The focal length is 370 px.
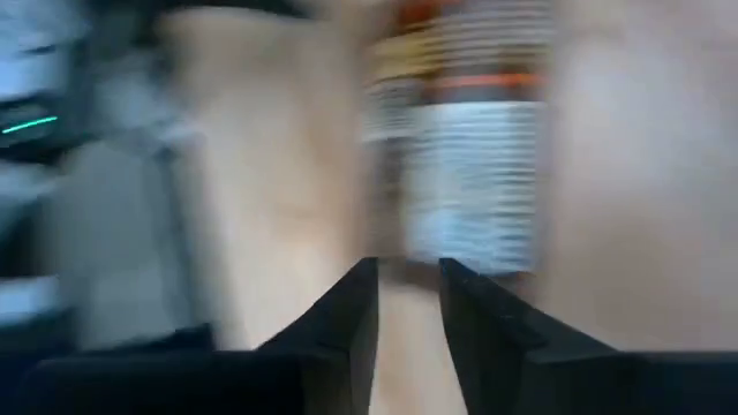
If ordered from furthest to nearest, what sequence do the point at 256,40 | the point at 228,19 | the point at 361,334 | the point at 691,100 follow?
the point at 228,19, the point at 256,40, the point at 691,100, the point at 361,334

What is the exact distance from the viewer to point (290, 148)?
0.229 m

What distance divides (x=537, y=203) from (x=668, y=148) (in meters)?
0.044

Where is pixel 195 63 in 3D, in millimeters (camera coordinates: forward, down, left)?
(306, -120, 148)

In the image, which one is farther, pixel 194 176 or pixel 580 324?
pixel 194 176

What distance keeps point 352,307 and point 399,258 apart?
0.107 m

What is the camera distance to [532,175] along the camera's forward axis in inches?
5.68

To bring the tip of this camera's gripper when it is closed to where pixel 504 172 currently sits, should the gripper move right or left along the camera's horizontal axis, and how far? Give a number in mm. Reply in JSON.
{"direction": "right", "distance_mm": 42}

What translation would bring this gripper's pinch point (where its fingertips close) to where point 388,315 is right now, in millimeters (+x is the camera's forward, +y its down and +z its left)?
(71, 33, 4)

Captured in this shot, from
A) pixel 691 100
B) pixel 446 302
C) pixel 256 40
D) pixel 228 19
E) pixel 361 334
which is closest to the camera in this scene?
pixel 361 334

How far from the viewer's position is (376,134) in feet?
0.625

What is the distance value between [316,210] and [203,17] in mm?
210

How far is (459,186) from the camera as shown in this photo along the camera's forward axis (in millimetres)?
162

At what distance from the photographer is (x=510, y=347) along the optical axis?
0.062 metres

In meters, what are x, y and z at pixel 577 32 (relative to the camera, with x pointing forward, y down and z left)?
(0.137, -0.066, -0.075)

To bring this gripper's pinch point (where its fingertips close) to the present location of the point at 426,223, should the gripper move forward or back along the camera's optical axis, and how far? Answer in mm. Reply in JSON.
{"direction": "forward", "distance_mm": 61}

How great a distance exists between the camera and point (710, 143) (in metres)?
0.113

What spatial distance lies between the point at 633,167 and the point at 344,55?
0.493 ft

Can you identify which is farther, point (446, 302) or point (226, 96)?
point (226, 96)

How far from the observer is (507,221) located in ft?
0.488

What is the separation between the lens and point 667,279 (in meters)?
0.118

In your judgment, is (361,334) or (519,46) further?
(519,46)

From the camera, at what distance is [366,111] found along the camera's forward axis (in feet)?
0.639

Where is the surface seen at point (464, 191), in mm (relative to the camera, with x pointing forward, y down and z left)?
(161, -8, -38)

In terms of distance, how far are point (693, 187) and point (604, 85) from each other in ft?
0.144

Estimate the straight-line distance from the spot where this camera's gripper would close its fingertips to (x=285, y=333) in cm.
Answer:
5.3

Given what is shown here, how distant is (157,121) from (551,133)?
0.935 ft
